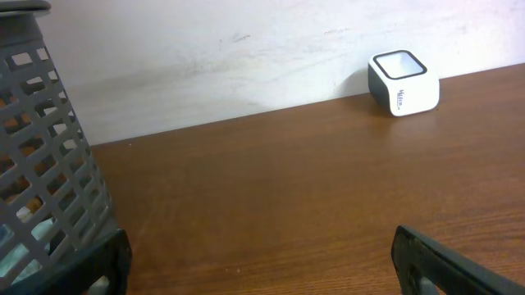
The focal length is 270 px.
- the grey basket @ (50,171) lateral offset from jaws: Left by 204 millimeters
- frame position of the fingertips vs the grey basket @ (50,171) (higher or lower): Lower
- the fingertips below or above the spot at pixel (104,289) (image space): Above
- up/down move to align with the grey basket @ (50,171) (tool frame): Down by 60 millimeters
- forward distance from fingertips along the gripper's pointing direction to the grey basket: 146 millimeters
